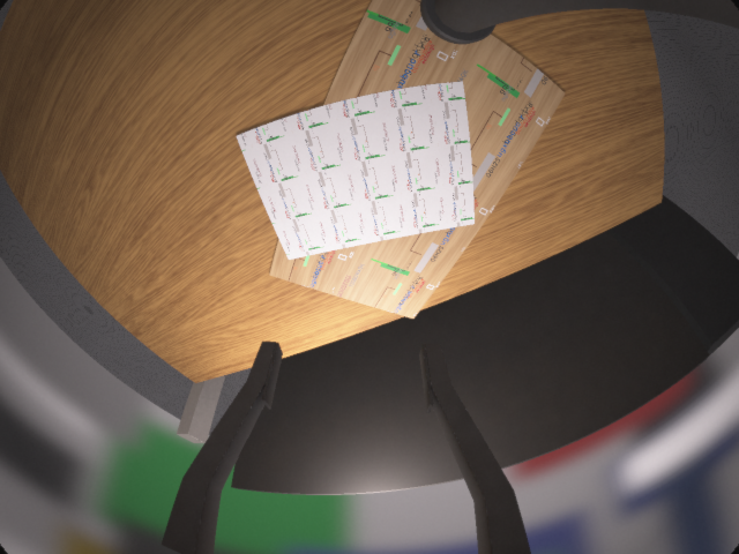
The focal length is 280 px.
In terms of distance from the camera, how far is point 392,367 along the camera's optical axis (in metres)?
0.747

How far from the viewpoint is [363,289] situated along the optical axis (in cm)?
48.6

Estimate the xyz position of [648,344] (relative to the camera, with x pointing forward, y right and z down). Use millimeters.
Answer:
(399, 620, 150)

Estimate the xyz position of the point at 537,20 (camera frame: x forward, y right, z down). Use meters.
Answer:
(0.209, 0.215, -0.329)

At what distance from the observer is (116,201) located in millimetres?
353

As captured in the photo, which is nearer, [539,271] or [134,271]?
[134,271]

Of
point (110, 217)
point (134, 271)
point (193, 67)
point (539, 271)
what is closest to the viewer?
point (193, 67)

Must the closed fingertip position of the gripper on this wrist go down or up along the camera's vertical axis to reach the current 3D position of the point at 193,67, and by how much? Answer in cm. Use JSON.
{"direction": "up", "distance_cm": 30.8}

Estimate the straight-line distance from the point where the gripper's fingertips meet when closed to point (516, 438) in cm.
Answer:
53.1

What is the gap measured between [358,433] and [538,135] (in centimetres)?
72.9

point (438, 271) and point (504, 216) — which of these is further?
point (438, 271)

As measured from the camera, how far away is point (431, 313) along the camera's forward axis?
81.7 centimetres

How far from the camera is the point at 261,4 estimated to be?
0.206 metres

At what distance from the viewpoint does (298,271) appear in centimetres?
46.0

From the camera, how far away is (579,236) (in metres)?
0.419

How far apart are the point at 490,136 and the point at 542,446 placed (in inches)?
21.88

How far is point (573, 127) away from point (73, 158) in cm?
84.8

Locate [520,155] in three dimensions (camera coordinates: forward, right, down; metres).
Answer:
(0.334, 0.211, -0.171)

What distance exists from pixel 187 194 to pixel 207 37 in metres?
0.236

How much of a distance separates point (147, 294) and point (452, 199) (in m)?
0.640

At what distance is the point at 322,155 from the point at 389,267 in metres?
0.206

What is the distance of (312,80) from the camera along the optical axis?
0.915 ft

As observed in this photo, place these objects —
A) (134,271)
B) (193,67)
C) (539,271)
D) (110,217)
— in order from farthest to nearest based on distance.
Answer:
(539,271)
(134,271)
(110,217)
(193,67)

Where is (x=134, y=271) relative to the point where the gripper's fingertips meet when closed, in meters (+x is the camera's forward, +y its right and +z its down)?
(0.319, -0.485, -0.047)

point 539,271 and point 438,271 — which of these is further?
point 539,271

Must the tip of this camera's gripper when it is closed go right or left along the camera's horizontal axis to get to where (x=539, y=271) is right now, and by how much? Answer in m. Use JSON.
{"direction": "right", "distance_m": 0.496}

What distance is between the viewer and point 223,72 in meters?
0.258
